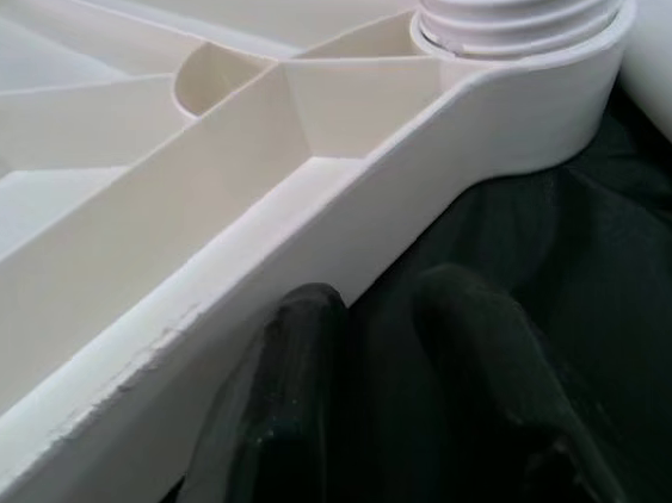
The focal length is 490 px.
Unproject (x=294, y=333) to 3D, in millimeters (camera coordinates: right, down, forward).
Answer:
(-6, 12, 71)

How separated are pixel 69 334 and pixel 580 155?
138mm

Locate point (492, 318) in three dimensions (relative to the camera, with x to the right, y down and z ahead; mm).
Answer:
(22, 10, 68)

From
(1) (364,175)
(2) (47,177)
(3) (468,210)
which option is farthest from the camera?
(2) (47,177)

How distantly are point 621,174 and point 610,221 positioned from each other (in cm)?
1.6

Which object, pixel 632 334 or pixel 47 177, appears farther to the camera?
pixel 47 177

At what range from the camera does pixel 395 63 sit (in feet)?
0.407

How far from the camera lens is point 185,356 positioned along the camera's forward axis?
0.241 ft

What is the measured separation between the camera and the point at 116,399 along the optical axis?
0.064m

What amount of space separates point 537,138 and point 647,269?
0.039 m

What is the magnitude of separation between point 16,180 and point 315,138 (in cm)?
12.8

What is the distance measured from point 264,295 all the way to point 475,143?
0.064m

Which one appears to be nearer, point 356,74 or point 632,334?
point 632,334

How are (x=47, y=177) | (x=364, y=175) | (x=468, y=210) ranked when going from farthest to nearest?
(x=47, y=177) → (x=468, y=210) → (x=364, y=175)

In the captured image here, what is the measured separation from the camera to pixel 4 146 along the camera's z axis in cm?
18.7

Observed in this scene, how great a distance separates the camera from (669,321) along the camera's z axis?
9.6 centimetres

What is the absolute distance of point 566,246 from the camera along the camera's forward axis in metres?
0.109

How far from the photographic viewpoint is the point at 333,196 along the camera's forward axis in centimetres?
8.6

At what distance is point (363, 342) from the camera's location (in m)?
0.104

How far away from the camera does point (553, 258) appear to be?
10.8cm

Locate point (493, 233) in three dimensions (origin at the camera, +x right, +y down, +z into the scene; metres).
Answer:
(0.038, -0.004, 0.116)

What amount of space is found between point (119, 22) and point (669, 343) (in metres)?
0.200
